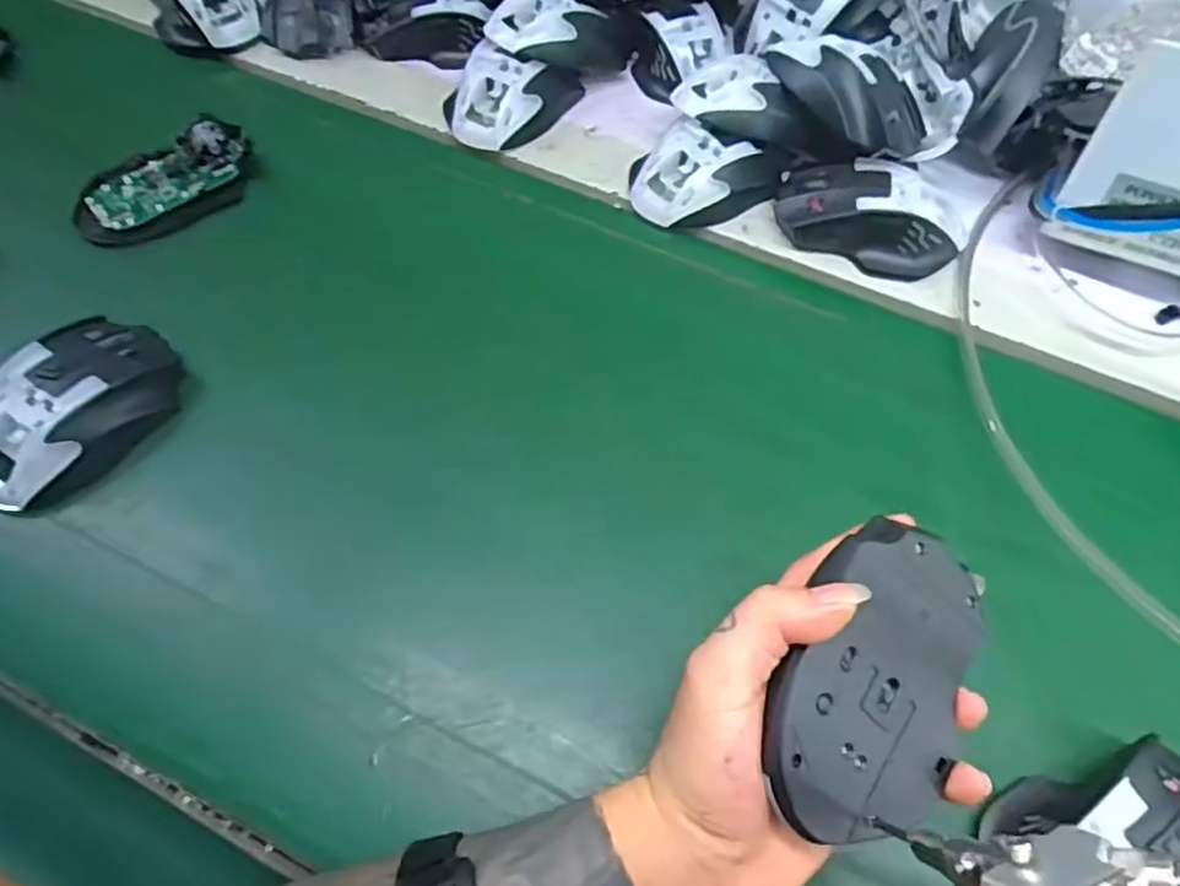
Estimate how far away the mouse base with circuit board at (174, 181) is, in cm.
50.3
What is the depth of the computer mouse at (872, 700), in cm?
29.1
